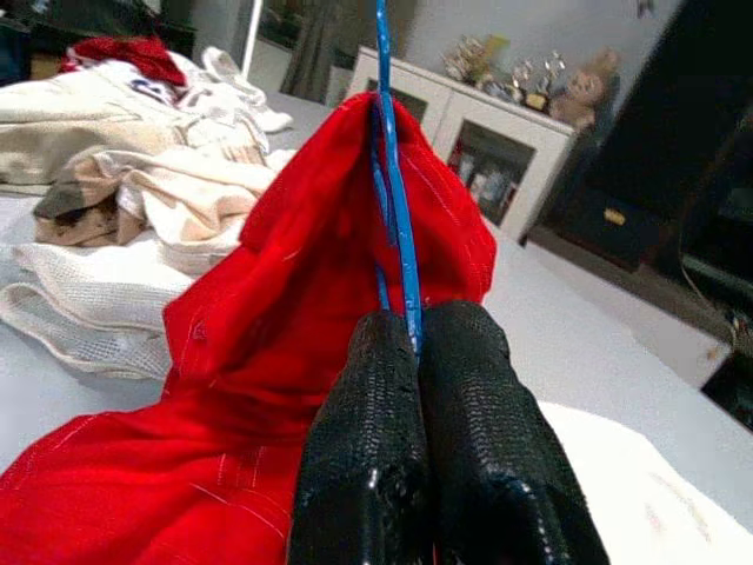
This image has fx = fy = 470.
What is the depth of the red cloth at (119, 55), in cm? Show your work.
Actual size ≈ 15.8 cm
Edges: (69, 50), (173, 62)
Size in the image = √((173 − 69)² + (62 − 50)²) = 105 px
Distance = focal length × actual size / size in the image = 470 × 15.8 / 105 = 70.7 cm
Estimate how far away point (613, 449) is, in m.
0.37
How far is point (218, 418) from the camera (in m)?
0.21
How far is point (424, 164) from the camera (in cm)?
15.5
